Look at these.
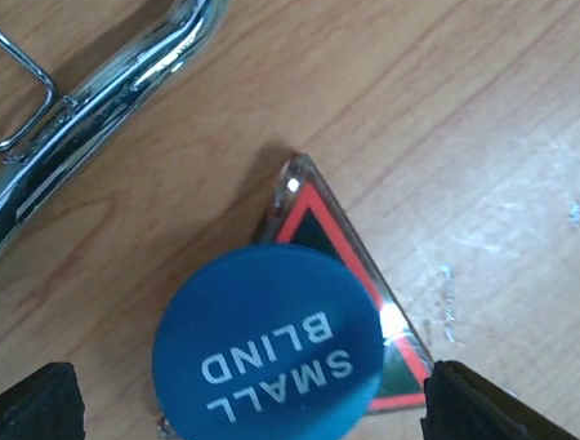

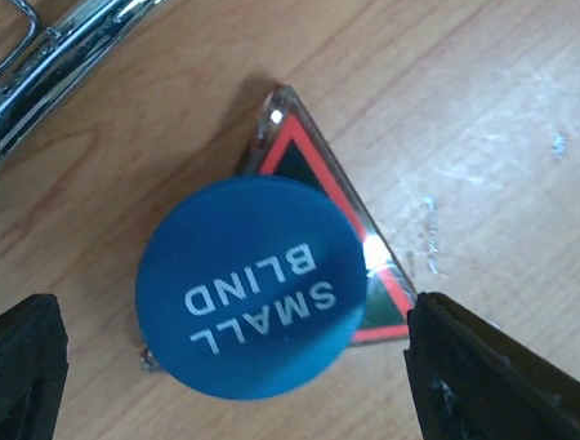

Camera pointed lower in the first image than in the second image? no
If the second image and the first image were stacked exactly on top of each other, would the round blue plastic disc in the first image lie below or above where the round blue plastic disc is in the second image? below
